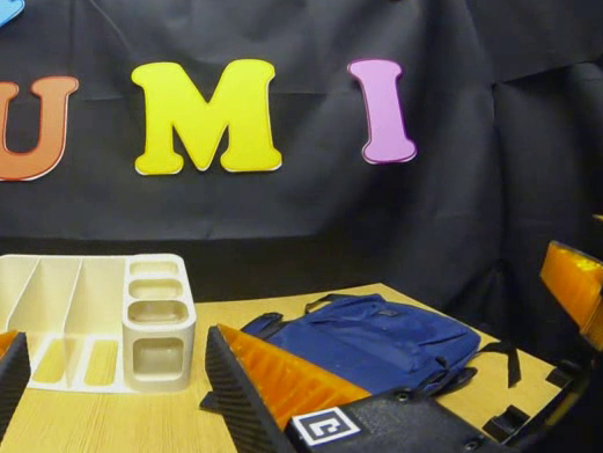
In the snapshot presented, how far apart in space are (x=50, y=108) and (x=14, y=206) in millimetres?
287

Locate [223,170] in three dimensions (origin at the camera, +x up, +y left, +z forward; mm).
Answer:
(142, 173, 802)

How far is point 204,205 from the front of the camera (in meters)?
0.792

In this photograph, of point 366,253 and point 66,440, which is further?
point 366,253

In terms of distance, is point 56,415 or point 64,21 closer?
point 56,415

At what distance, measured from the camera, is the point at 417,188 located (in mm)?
887

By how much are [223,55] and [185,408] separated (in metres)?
0.813

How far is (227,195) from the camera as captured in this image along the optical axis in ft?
2.650

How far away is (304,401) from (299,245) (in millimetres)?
769

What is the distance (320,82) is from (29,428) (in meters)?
0.943

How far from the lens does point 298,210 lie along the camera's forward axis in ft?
2.800

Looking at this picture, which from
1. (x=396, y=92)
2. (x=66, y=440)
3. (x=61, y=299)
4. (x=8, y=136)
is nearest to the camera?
(x=66, y=440)

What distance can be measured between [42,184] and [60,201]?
64 millimetres

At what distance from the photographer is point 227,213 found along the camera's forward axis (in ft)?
2.654

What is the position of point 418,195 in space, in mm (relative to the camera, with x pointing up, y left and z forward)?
(73, -300, 884)

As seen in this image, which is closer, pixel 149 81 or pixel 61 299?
pixel 61 299

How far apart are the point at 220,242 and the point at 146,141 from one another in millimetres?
309

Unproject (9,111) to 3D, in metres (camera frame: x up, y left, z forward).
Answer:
(0.306, 0.661, 0.609)

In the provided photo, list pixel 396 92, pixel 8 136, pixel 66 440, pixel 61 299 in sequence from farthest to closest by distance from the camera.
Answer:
pixel 396 92 > pixel 8 136 > pixel 61 299 > pixel 66 440

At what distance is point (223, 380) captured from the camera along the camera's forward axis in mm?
126

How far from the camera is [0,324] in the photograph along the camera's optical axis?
438 millimetres

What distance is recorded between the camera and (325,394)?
4.23 inches

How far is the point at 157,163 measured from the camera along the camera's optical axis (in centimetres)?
75.2
